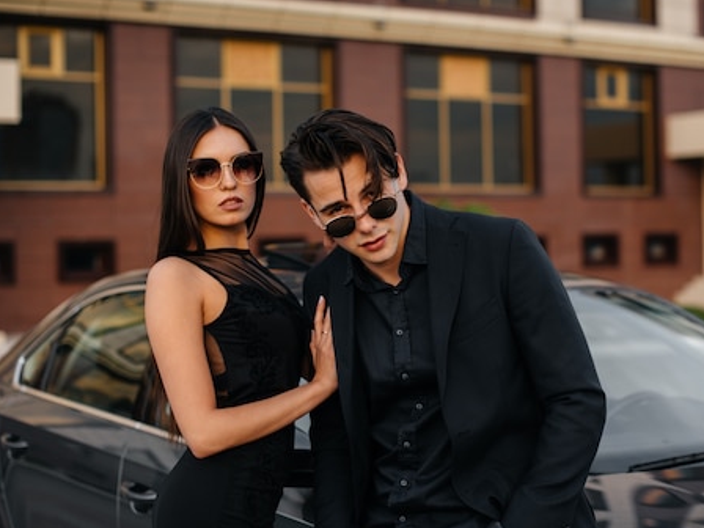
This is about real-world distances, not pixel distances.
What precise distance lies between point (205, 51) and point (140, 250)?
4.67 m

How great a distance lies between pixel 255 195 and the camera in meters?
3.18

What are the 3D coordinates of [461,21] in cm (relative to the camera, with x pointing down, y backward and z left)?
(-578, -2843, -260)

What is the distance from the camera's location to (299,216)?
26212 millimetres

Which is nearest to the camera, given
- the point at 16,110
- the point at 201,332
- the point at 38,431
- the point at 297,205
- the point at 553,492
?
the point at 553,492

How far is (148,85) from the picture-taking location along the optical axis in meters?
25.4

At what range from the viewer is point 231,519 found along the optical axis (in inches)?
115

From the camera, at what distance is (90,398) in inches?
175

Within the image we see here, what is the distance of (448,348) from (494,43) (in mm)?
27221

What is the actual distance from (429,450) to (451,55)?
27.0 metres

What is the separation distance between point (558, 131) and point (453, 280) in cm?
2802

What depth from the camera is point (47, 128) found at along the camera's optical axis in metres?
24.9

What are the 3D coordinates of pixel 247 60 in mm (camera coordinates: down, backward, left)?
(-4538, -26840, 2327)

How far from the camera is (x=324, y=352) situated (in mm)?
2846

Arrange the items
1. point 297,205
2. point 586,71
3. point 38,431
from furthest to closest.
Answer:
point 586,71
point 297,205
point 38,431

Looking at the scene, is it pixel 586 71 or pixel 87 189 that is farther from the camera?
pixel 586 71

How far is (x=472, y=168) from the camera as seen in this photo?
2937 centimetres

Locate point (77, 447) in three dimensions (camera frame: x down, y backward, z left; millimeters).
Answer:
(642, -4233, 960)

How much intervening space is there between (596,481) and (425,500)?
2.88 feet

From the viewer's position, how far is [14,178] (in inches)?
963

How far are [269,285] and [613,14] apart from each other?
29.7 meters

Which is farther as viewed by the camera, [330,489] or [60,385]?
[60,385]

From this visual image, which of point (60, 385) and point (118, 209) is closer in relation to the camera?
point (60, 385)
